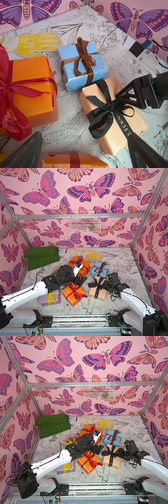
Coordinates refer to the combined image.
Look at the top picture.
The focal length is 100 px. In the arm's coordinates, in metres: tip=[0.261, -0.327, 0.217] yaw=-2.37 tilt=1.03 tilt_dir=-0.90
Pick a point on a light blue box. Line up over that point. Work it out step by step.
Light blue box: pixel (70, 58)
Spot straight below the gripper: (73, 143)
Offset right in the image: about -0.029 m
Offset up in the image: about 0.211 m
Image right, in the arm's axes = (cos(yaw), sin(yaw)) = (cos(-2.37), sin(-2.37)) = (-0.717, -0.697)
Image up, in the arm's axes = (-sin(yaw), cos(yaw)) = (0.697, -0.717)
Move = offset right * image right + offset up * image up = -0.029 * (-0.717, -0.697) + 0.211 * (0.697, -0.717) = (0.168, -0.131) m
New position = tip + move = (0.261, -0.327) + (0.168, -0.131) = (0.429, -0.458) m
Distance to move = sqrt(0.168^2 + (-0.131)^2) = 0.213 m
Lined up to begin with (within 0.02 m)? 0.213 >= 0.02, so no
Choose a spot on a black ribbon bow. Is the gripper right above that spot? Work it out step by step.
Black ribbon bow: pixel (109, 107)
Spot straight below the gripper: (73, 143)
Offset right in the image: about 0.087 m
Offset up in the image: about 0.078 m
Image right, in the arm's axes = (cos(yaw), sin(yaw)) = (cos(-2.37), sin(-2.37)) = (-0.717, -0.697)
Image up, in the arm's axes = (-sin(yaw), cos(yaw)) = (0.697, -0.717)
Move = offset right * image right + offset up * image up = 0.087 * (-0.717, -0.697) + 0.078 * (0.697, -0.717) = (-0.008, -0.117) m
New position = tip + move = (0.261, -0.327) + (-0.008, -0.117) = (0.253, -0.444) m
Distance to move = sqrt((-0.008)^2 + (-0.117)^2) = 0.117 m
Lined up (within 0.02 m)? 0.117 >= 0.02, so no
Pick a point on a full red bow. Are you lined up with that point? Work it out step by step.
Full red bow: pixel (4, 86)
Spot straight below the gripper: (73, 143)
Offset right in the image: about -0.149 m
Offset up in the image: about 0.088 m
Image right, in the arm's axes = (cos(yaw), sin(yaw)) = (cos(-2.37), sin(-2.37)) = (-0.717, -0.697)
Image up, in the arm's axes = (-sin(yaw), cos(yaw)) = (0.697, -0.717)
Move = offset right * image right + offset up * image up = -0.149 * (-0.717, -0.697) + 0.088 * (0.697, -0.717) = (0.168, 0.041) m
New position = tip + move = (0.261, -0.327) + (0.168, 0.041) = (0.429, -0.286) m
Distance to move = sqrt(0.168^2 + 0.041^2) = 0.173 m
Lined up (within 0.02 m)? 0.173 >= 0.02, so no
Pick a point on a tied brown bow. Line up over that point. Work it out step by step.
Tied brown bow: pixel (83, 57)
Spot straight below the gripper: (73, 143)
Offset right in the image: about 0.012 m
Offset up in the image: about 0.214 m
Image right, in the arm's axes = (cos(yaw), sin(yaw)) = (cos(-2.37), sin(-2.37)) = (-0.717, -0.697)
Image up, in the arm's axes = (-sin(yaw), cos(yaw)) = (0.697, -0.717)
Move = offset right * image right + offset up * image up = 0.012 * (-0.717, -0.697) + 0.214 * (0.697, -0.717) = (0.141, -0.162) m
New position = tip + move = (0.261, -0.327) + (0.141, -0.162) = (0.402, -0.489) m
Distance to move = sqrt(0.141^2 + (-0.162)^2) = 0.215 m
Lined up to begin with (within 0.02 m)? 0.215 >= 0.02, so no
